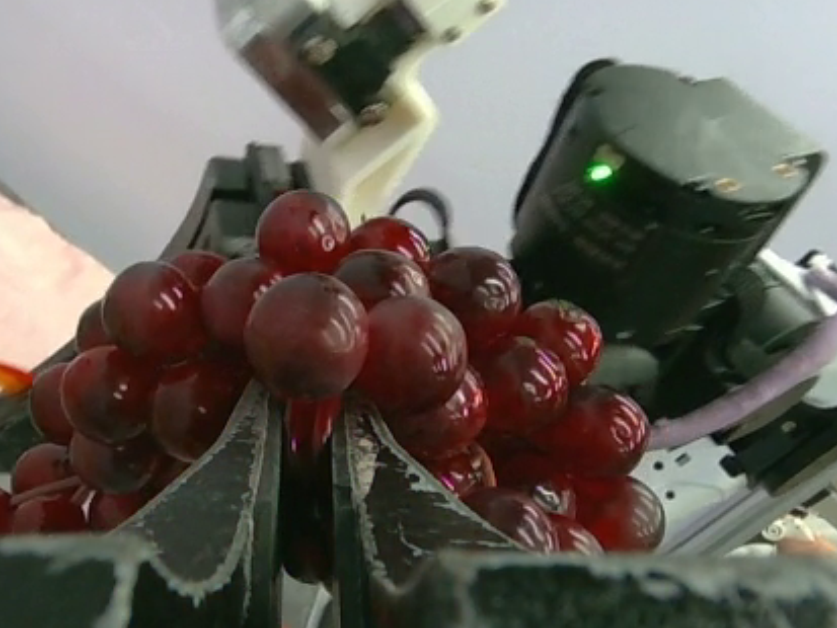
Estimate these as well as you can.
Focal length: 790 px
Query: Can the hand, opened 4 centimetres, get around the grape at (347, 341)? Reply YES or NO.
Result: YES
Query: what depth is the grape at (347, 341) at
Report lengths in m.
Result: ~0.120 metres
